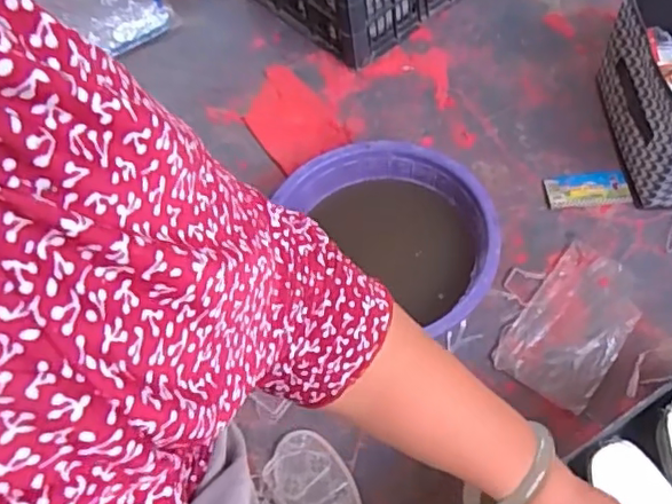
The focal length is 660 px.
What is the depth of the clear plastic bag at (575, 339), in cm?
84.4
